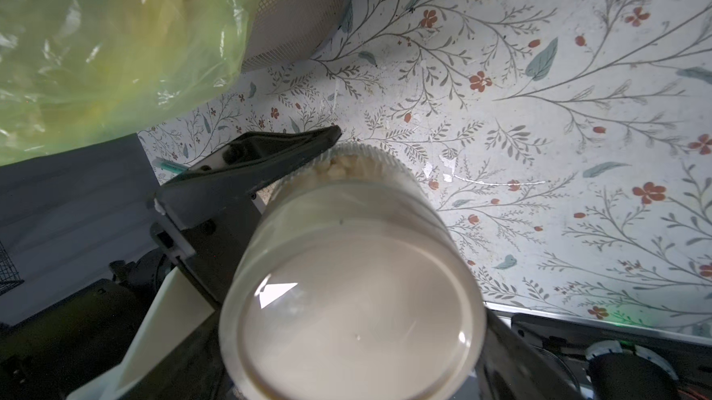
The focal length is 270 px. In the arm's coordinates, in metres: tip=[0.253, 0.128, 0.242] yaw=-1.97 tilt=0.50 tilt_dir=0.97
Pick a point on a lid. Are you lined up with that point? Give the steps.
Lid: pixel (358, 327)
Spot straight below the gripper: (357, 322)
Error right in the image ≈ 0.005 m
Error up in the image ≈ 0.010 m
Image right, in the arm's axes = (cos(yaw), sin(yaw)) = (cos(-1.97), sin(-1.97)) = (-0.389, -0.921)
Image up, in the arm's axes = (-sin(yaw), cos(yaw)) = (0.921, -0.389)
Move = error right × image right + error up × image up = 0.005 × (-0.389, -0.921) + 0.010 × (0.921, -0.389) = (0.007, -0.008) m
Goal = tip + move = (0.253, 0.128) + (0.007, -0.008) = (0.260, 0.120) m
Length of the move = √(0.007² + (-0.008)²) = 0.011 m
Lined up (within 0.02 m)? 0.011 < 0.02, so yes
